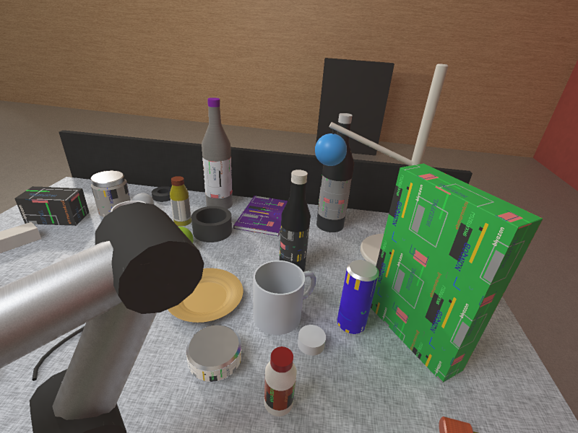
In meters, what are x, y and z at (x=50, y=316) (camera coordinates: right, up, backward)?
(-0.162, -0.068, -0.225)

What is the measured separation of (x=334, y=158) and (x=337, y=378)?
1.319ft

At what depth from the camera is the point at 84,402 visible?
276 mm

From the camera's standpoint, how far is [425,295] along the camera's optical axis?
52.0 cm

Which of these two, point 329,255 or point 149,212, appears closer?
point 149,212

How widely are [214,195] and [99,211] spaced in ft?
0.987

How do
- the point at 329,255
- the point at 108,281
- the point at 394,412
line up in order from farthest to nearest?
1. the point at 329,255
2. the point at 394,412
3. the point at 108,281

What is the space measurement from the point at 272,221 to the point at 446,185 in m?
0.508

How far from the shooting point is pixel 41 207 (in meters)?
0.812

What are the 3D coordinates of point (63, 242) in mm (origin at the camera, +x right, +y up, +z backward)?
(-531, -60, -781)

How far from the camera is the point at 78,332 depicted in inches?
22.13

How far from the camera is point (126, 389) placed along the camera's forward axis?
48.7 centimetres

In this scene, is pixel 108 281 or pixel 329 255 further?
pixel 329 255

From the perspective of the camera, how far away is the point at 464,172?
0.942 meters

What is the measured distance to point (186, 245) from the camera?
0.254 meters

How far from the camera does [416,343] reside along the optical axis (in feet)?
1.830

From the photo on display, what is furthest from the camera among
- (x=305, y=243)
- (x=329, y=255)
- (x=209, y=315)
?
(x=329, y=255)

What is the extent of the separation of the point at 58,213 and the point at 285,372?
722 millimetres

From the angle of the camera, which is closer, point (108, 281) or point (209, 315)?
point (108, 281)

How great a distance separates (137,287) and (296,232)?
17.41 inches

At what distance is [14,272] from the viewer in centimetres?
68.3

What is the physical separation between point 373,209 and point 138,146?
2.490 feet

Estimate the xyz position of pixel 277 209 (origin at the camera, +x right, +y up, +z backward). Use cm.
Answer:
(-3.4, 2.0, -95.2)
